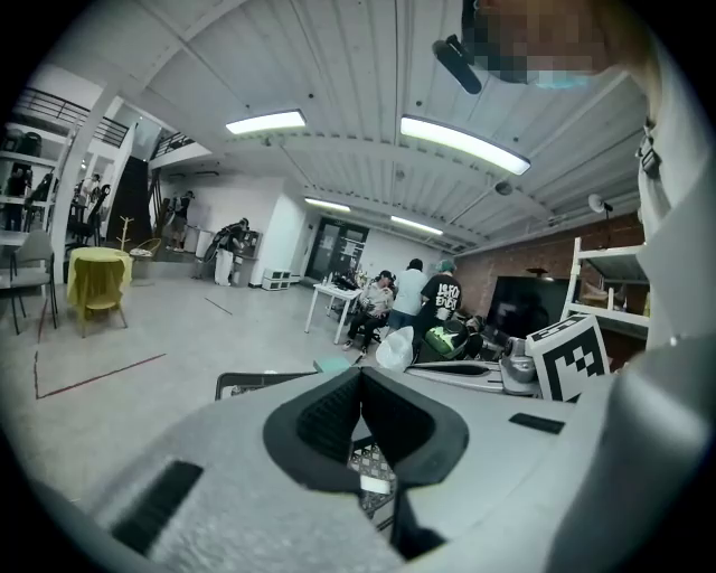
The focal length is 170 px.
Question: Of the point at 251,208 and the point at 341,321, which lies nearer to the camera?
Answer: The point at 341,321.

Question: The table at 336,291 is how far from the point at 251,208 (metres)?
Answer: 3.29 m.

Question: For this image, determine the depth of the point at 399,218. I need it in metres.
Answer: 3.63 m.

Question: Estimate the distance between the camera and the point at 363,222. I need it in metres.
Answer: 4.72 m.

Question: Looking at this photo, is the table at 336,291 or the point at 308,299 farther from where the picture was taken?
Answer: The point at 308,299.

